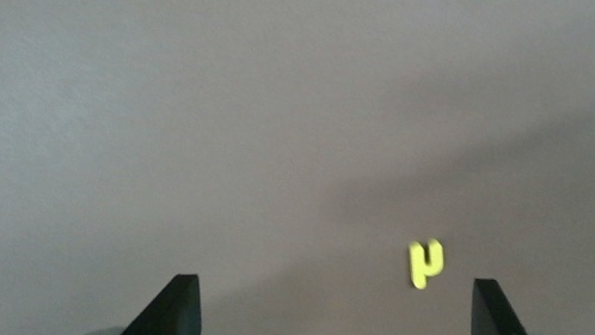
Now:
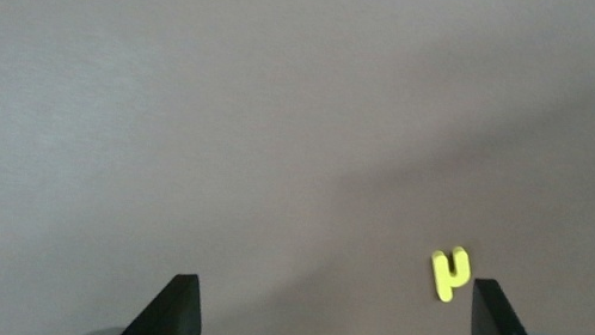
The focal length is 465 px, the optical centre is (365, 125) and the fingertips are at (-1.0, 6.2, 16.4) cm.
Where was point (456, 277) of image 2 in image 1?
[430, 266]
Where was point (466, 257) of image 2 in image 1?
[440, 249]
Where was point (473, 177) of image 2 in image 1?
[452, 180]
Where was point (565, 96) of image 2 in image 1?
[541, 118]
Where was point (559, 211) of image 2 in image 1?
[527, 215]
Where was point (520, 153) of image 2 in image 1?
[496, 164]
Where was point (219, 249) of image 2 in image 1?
[207, 243]
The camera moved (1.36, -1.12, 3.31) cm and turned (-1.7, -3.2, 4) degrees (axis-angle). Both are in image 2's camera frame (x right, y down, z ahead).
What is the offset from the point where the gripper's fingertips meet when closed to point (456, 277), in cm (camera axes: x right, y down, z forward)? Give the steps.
Same point in image 1: (430, 266)
Lens distortion: small
Corrected for the turn = (430, 266) rotated by (1.7, 3.2, -4) degrees = (465, 247)
Disparity in y = 247 − 277 = -30 px
Pixels from centre = 247 − 125 = 122 px
Depth = (focal length × move down − pixels from centre × move ahead) / disparity = (465 × (-1.12) − 122 × 3.31) / (-30) = (-520.8 − 403.82) / (-30) = -924.62 / (-30) = 30.8 cm
Right of the camera = (x − centre x) × depth / focal length = (456 − 365) × 30.8 / 465 = 6.0 cm
Down from the camera = (y − centre y) × depth / focal length = (277 − 125) × 30.8 / 465 = 10.1 cm
From the fingertips = (right, down, depth) − fingertips = (6.0, 10.1, 30.8) − (-1.0, 6.2, 16.4) = (7.0, 3.9, 14.4) cm
Between the fingers? no
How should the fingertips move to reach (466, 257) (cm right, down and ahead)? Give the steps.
Same point in image 1: (440, 249)
Lens distortion: small
Corrected for the turn = (440, 249) rotated by (1.7, 3.2, -4) degrees = (474, 229)
Disparity in y = 229 − 257 = -28 px
Pixels from centre = 229 − 125 = 104 px
Depth = (focal length × move down − pixels from centre × move ahead) / disparity = (465 × (-1.12) − 104 × 3.31) / (-28) = (-520.8 − 344.24) / (-28) = -865.04 / (-28) = 30.9 cm
Right of the camera = (x − centre x) × depth / focal length = (466 − 365) × 30.9 / 465 = 6.7 cm
Down from the camera = (y − centre y) × depth / focal length = (257 − 125) × 30.9 / 465 = 8.8 cm
From the fingertips = (right, down, depth) − fingertips = (6.7, 8.8, 30.9) − (-1.0, 6.2, 16.4) = (7.7, 2.6, 14.5) cm
Between the fingers? no
